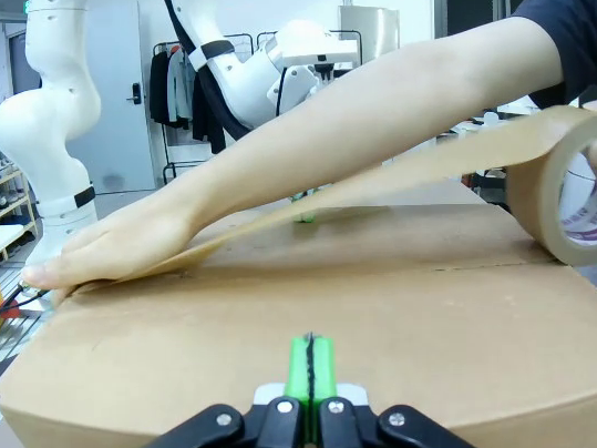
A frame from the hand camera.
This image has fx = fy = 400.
Prompt: What distance separates point x=479, y=308 from the camera (inches)?
Response: 7.8 in

Prompt: How far away from the viewer does point x=297, y=324 sit (inches)?
Response: 7.7 in

Prompt: Would you say point x=594, y=12 sits under 20 in away from the camera?
Response: yes

Prompt: Distance from camera: which is greater, point x=350, y=318 or point x=11, y=31?
Response: point x=11, y=31

Prompt: distance camera point x=338, y=274
Answer in inches.
Response: 9.8 in

Prompt: From where this photo was taken, how far away is point x=112, y=128 (inches)?
Response: 138.8 in

Prompt: what's the real distance point x=594, y=12 to point x=338, y=274
Answer in inches.
Response: 14.2 in

